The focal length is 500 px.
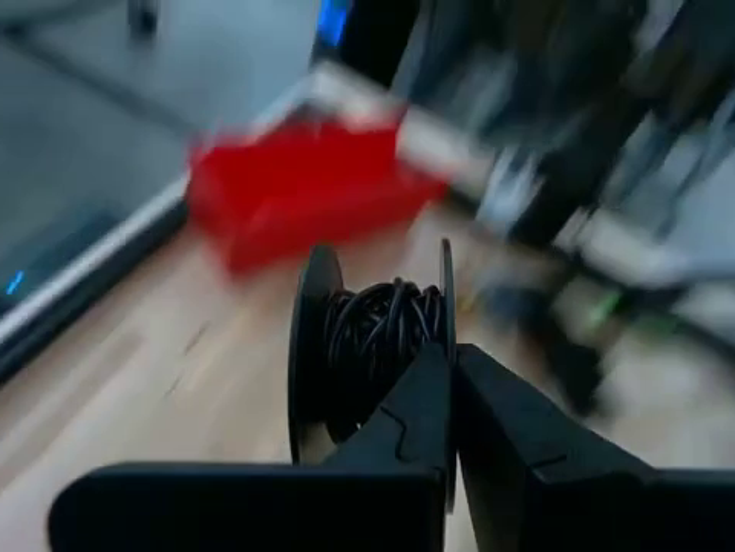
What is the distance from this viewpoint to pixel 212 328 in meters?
0.45

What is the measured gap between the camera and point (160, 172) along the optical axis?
156.9 centimetres

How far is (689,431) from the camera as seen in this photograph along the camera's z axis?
0.54m

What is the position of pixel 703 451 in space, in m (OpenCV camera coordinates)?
(0.375, 0.196, 0.526)

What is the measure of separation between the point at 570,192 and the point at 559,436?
61.1 cm

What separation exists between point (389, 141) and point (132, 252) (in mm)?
327

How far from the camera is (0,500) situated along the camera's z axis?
0.33m

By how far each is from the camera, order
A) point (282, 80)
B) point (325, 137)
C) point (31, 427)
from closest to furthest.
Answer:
1. point (31, 427)
2. point (325, 137)
3. point (282, 80)

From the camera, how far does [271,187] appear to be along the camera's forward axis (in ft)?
1.87

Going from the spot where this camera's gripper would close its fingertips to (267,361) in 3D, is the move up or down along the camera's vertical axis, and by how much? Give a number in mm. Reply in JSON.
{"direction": "down", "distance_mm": 56}

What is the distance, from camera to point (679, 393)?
573 millimetres

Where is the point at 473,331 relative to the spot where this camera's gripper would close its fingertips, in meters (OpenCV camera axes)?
(0.100, 0.041, 0.429)

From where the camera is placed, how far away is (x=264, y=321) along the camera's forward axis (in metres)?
0.47

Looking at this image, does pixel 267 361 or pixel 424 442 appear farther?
pixel 267 361

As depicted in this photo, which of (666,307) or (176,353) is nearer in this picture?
(176,353)

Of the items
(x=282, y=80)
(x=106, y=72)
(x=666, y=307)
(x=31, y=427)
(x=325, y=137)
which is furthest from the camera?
(x=282, y=80)

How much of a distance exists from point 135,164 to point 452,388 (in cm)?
168.0

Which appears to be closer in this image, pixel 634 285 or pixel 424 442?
pixel 424 442

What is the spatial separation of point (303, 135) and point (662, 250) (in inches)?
21.86

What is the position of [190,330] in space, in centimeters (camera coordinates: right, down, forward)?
(-15.5, 4.8, 44.5)

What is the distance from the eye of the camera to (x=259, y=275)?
1.651ft

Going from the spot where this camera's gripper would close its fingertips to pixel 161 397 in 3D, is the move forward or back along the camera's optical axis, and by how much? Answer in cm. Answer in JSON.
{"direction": "forward", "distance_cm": 29.4}

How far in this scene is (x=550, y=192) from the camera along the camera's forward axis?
629 millimetres

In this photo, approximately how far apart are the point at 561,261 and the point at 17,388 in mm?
596

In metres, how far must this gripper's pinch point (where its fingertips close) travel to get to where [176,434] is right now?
0.34

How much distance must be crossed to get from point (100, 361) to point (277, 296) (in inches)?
6.29

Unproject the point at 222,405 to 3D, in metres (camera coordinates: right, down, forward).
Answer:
(-0.118, 0.106, 0.412)
